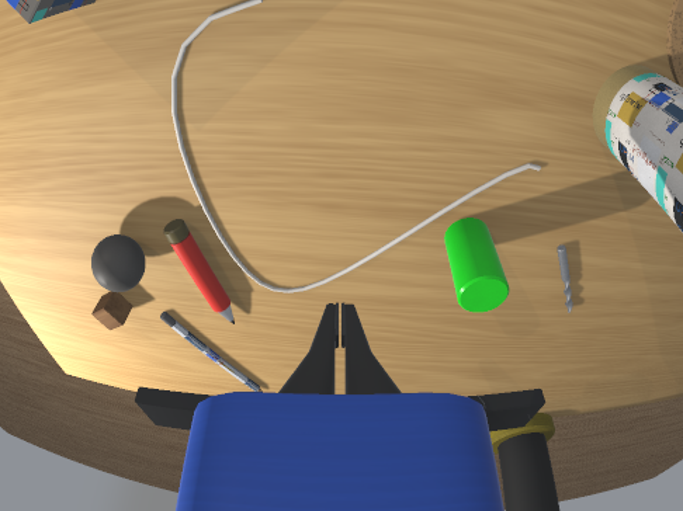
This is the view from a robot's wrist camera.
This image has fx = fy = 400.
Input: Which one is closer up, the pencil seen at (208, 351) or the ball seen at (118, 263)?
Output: the ball
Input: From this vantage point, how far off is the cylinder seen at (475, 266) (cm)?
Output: approx. 19.7 centimetres
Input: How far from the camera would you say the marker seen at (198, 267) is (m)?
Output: approx. 0.249 metres
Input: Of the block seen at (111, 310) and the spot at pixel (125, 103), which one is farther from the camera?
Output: the block seen at (111, 310)
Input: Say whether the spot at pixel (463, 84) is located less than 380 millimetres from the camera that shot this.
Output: yes
